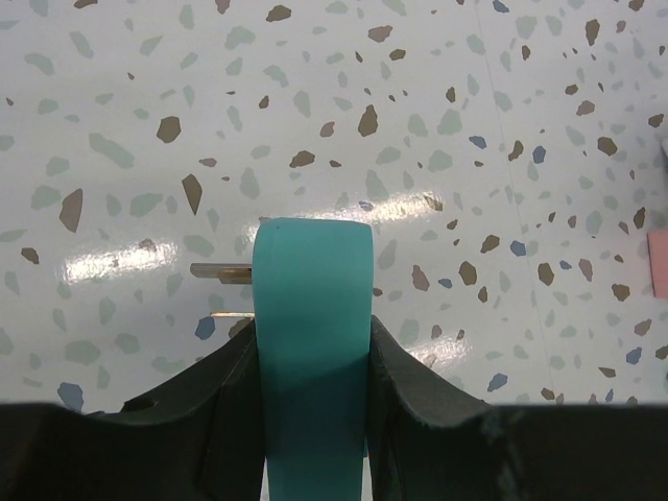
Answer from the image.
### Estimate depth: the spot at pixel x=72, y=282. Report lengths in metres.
0.253 m

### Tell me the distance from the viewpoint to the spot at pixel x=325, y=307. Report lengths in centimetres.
10.5 cm

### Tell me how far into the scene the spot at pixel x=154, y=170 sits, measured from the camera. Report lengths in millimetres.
267 mm

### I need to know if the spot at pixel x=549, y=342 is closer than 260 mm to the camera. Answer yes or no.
no

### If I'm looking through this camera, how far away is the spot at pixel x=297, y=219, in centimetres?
11.5 cm

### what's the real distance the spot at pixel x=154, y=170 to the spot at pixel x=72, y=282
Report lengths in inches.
3.4 in

